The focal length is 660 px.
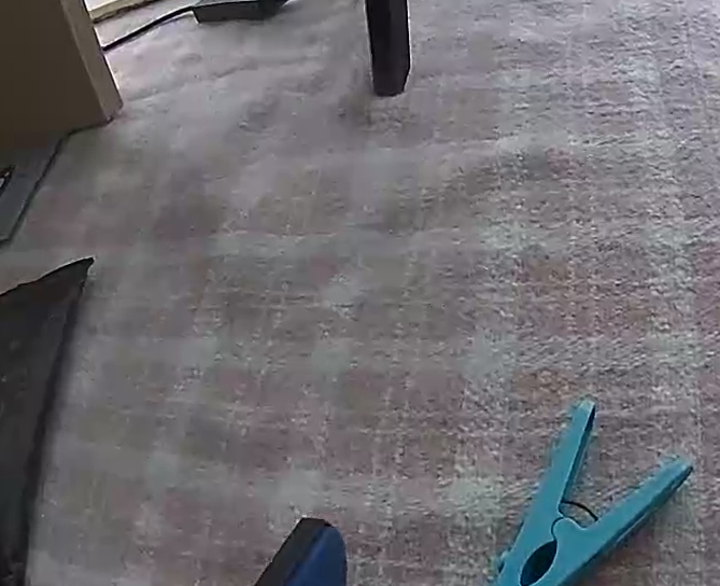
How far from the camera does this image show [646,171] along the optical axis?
0.191m

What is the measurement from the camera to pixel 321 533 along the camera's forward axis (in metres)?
0.106

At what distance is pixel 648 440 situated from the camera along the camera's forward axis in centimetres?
14.3

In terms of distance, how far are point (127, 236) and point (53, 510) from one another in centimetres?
11.2

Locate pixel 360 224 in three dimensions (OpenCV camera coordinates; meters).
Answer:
(0.000, -0.022, 0.217)

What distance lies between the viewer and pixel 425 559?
0.481 ft

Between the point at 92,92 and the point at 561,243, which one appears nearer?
the point at 561,243

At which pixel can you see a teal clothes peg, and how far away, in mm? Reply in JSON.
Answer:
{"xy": [581, 527], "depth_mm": 136}

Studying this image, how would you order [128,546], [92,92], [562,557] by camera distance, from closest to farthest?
[562,557]
[128,546]
[92,92]

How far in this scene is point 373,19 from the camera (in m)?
0.244

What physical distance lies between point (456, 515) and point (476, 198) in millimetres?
101

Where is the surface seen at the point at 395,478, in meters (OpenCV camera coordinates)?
(0.008, 0.046, 0.161)

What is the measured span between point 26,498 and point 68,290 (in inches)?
3.20

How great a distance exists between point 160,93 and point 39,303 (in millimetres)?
134

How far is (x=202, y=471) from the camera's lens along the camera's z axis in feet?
0.601

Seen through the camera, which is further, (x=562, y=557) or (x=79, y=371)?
(x=79, y=371)

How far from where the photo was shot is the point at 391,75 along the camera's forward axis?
0.828ft

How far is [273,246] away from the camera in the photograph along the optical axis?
0.226 metres
